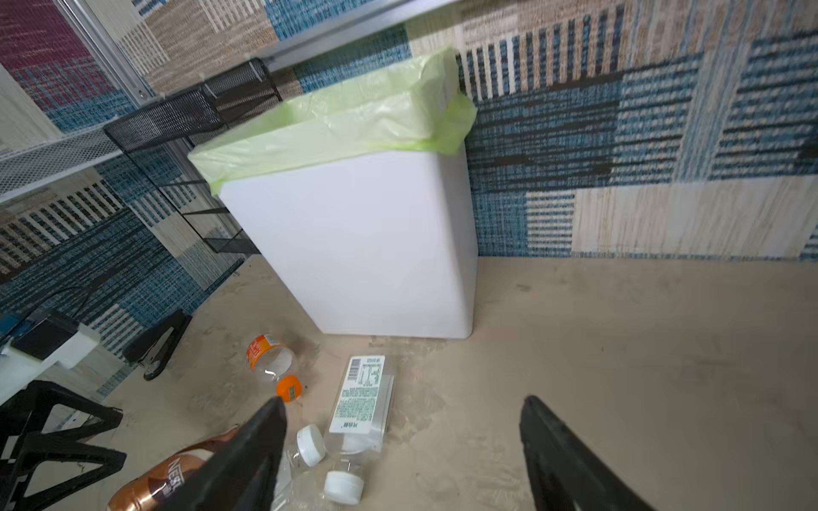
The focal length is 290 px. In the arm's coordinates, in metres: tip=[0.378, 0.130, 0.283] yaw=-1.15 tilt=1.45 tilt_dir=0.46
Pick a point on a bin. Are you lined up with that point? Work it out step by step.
Bin: at (368, 248)
Going straight down, the gripper lands: below the picture
Offset right in the picture ≈ -0.064 m
Offset up in the picture ≈ 0.234 m
Picture right, in the arm's axes = (cos(yaw), sin(yaw)) = (cos(-1.15), sin(-1.15)) = (0.408, -0.913)
Picture up, in the arm's axes = (-sin(yaw), cos(yaw)) = (0.913, 0.408)
Move = offset right * picture right + offset up * picture up = -0.064 * (0.408, -0.913) + 0.234 * (0.913, 0.408) = (0.188, 0.154) m
New position = tip + move = (0.378, 0.130) + (0.188, 0.154) = (0.566, 0.284) m
Length of the move = sqrt(0.188^2 + 0.154^2) = 0.243 m
Lined up (within 0.02 m)? 0.243 >= 0.02, so no
